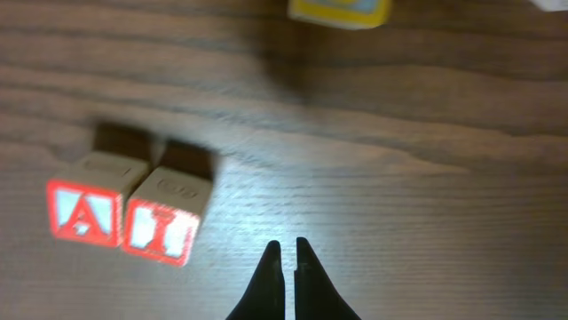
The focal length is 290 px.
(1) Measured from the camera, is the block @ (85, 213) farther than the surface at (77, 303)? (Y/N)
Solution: N
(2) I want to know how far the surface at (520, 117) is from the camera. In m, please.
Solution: 0.135 metres
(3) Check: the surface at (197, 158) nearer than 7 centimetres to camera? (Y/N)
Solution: N
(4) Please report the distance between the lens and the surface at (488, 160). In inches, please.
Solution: 5.7 inches
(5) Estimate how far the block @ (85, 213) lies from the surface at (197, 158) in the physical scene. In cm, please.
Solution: 5.2 centimetres
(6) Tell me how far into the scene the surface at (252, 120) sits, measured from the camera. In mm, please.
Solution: 135 millimetres
